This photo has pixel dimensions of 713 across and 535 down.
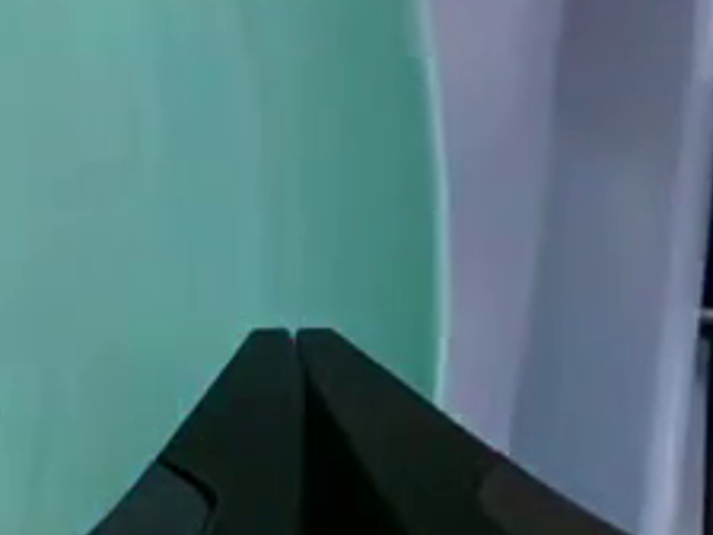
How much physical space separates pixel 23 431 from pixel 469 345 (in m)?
0.080

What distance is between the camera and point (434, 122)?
0.123 meters

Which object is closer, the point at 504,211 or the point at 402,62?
the point at 402,62

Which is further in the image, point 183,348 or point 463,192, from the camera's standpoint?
point 463,192

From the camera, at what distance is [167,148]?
0.129 metres

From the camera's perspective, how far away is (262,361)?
97 mm

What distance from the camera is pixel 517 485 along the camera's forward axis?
7.4 cm

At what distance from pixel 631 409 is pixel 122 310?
9.3cm

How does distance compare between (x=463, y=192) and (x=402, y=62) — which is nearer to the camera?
(x=402, y=62)

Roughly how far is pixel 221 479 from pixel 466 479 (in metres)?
0.017

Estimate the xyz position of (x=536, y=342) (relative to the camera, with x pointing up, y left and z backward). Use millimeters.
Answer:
(-13, -30, -189)

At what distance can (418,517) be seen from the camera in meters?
0.070

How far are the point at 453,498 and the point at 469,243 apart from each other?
0.110m

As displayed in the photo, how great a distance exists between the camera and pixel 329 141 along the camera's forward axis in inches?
4.94

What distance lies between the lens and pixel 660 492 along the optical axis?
0.182 metres

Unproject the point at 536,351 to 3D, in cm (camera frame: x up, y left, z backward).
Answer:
(-1.4, -3.0, -18.9)

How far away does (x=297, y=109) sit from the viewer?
0.126 metres

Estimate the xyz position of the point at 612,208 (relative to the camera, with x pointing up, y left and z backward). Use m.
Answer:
(0.011, -0.043, -0.188)

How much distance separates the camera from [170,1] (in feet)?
0.408

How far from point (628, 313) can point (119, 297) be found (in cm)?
9.3
